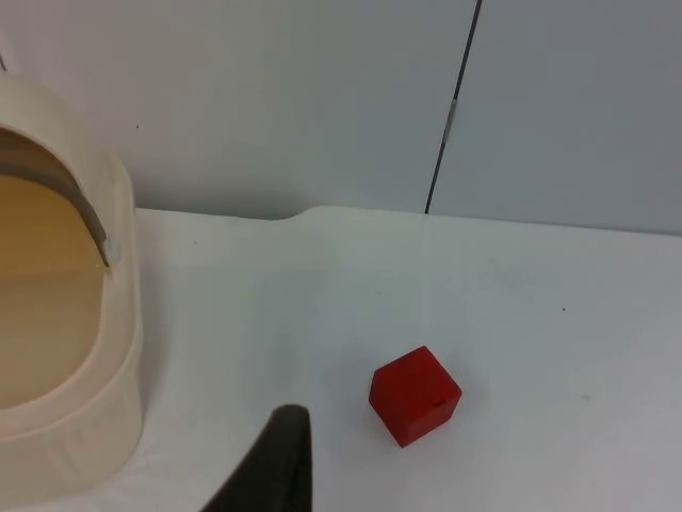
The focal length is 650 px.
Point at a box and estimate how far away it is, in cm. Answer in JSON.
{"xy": [64, 353], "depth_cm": 55.2}
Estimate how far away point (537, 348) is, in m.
0.600
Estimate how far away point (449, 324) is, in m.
0.611
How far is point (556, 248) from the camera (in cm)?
68.6
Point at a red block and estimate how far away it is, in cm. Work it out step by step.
Pixel: (416, 396)
Edges: (380, 416), (447, 371)
Span in pixels = √((447 - 380)² + (416 - 371)²) = 81 px
Real span ≈ 6.8 cm
Depth = focal length · real span / span in pixels = 650 · 6.8 / 81 = 54.6 cm
